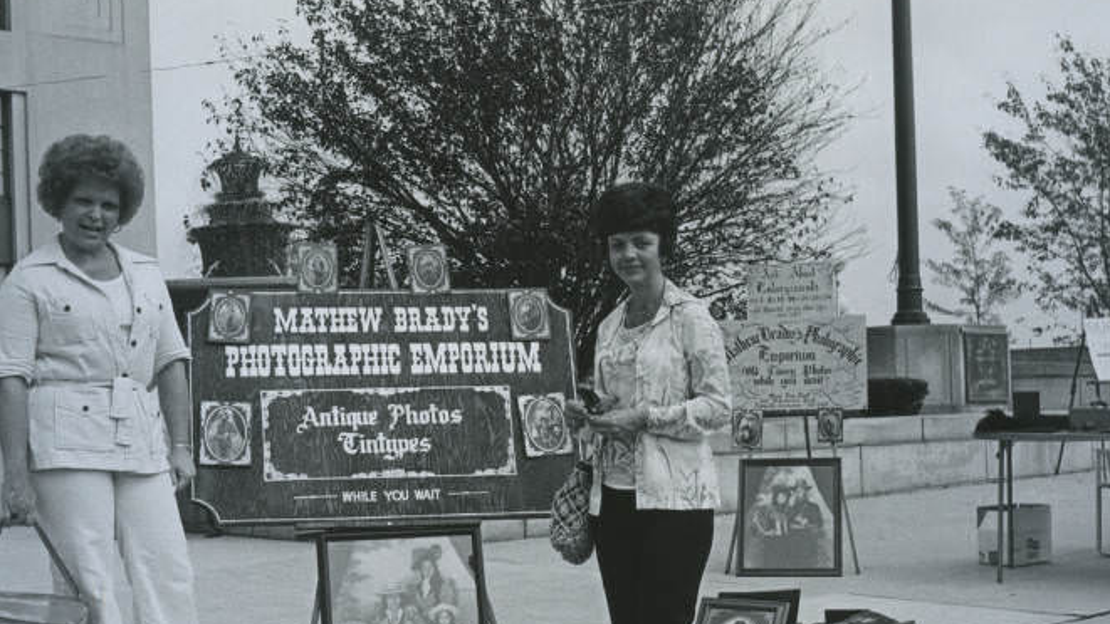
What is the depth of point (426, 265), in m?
6.250
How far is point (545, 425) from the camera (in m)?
6.188
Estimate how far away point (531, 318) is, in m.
6.254
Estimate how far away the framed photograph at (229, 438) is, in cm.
585.9
